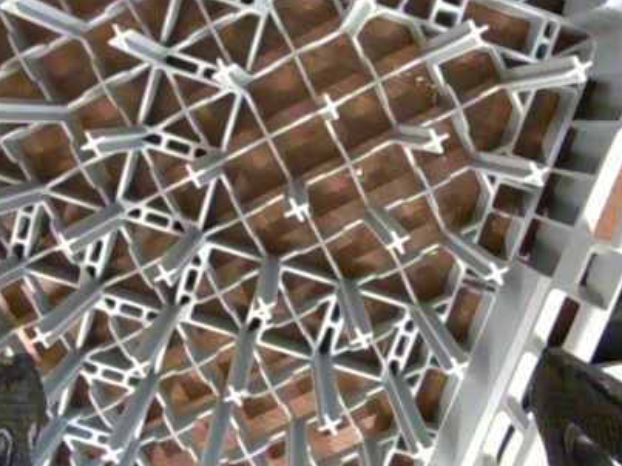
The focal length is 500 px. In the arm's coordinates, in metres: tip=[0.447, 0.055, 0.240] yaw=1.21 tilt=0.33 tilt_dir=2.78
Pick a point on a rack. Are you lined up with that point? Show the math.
Rack: at (260, 199)
Where the gripper would land: (289, 209)
Gap right in the image ≈ -0.020 m
Gap up in the image ≈ 0.004 m
Image right, in the arm's axes = (cos(yaw), sin(yaw)) = (cos(1.21), sin(1.21)) = (0.353, 0.936)
Image up, in the arm's axes = (-sin(yaw), cos(yaw)) = (-0.936, 0.353)
Move = gap right × image right + gap up × image up = -0.020 × (0.353, 0.936) + 0.004 × (-0.936, 0.353) = (-0.011, -0.017) m
Target = tip + move = (0.447, 0.055) + (-0.011, -0.017) = (0.436, 0.038) m
Distance to move = √((-0.011)² + (-0.017)²) = 0.02025 m
Lined up (within 0.02 m)? 0.02025 ≥ 0.02, so no
